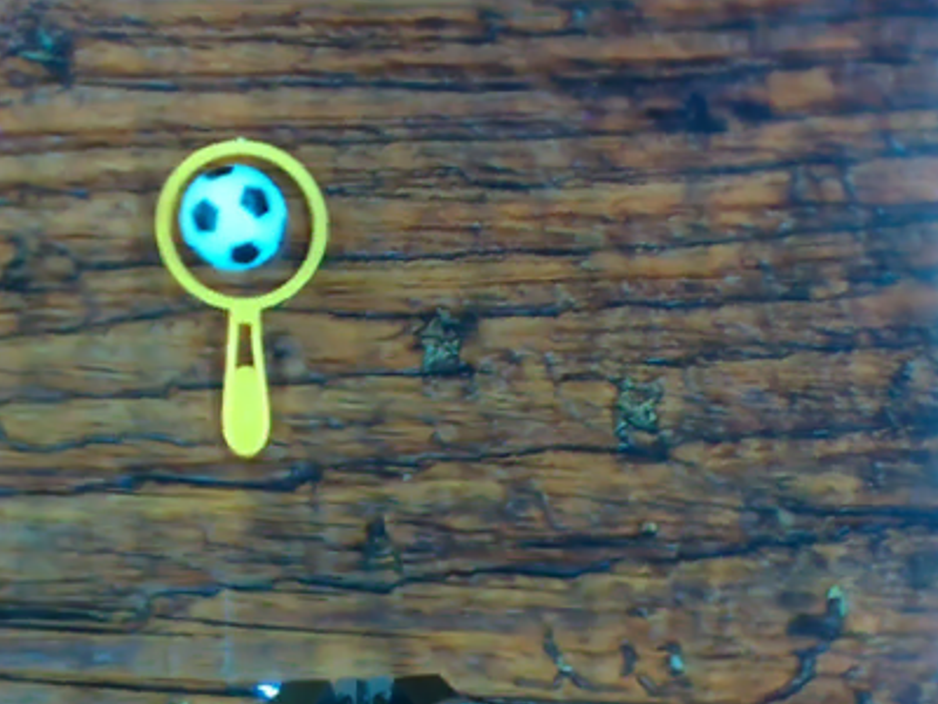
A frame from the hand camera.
<question>How broad is the ball?</question>
<answer>I'd put it at 3.4 cm.</answer>
